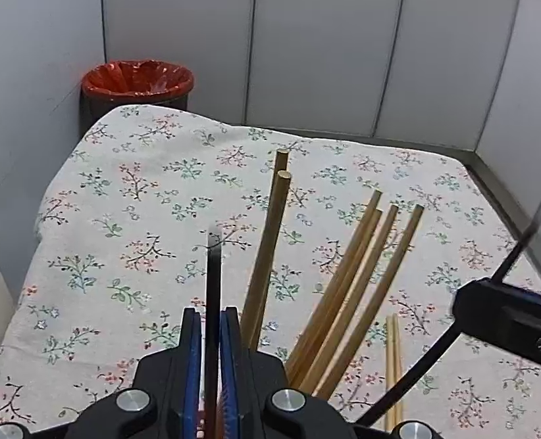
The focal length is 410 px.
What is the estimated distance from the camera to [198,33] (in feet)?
3.144

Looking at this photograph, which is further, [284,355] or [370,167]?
[370,167]

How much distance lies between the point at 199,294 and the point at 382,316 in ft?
0.587

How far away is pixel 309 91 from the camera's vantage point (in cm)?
108.9

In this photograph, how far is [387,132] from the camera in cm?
119.4

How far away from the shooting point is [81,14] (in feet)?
2.465

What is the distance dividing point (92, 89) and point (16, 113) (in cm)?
25.4

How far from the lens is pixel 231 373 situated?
8.9cm

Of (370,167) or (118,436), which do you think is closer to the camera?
(118,436)

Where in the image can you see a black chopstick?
(213, 275)

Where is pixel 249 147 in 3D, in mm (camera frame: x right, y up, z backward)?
(-30, 104, -579)

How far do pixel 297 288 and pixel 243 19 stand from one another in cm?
80.3

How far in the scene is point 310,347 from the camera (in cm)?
18.6

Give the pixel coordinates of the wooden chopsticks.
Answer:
(350, 295)

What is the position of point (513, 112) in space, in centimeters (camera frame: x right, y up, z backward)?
(74.6, 31.7, -104.1)

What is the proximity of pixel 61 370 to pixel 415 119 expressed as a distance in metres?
1.168

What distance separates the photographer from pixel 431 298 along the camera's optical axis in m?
0.407

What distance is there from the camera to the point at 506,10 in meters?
0.948
